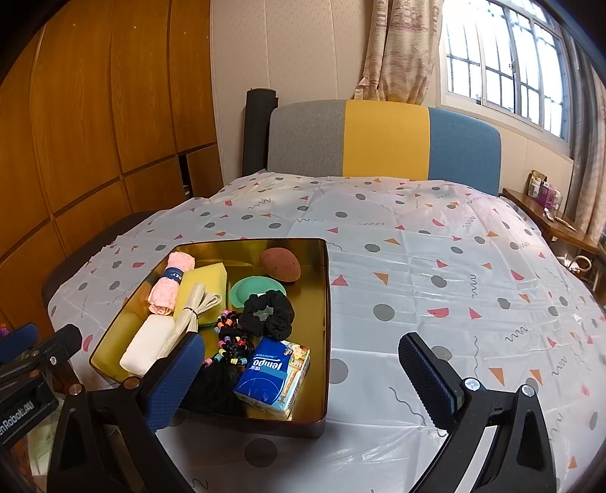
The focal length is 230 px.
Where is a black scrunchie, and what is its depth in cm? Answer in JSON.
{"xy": [276, 325], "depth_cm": 21.7}
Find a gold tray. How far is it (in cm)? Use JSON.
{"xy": [308, 295], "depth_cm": 33.7}
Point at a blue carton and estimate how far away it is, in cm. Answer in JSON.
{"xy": [270, 382], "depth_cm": 19.3}
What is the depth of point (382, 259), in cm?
40.3
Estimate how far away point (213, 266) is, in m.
0.339
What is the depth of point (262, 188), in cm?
78.5
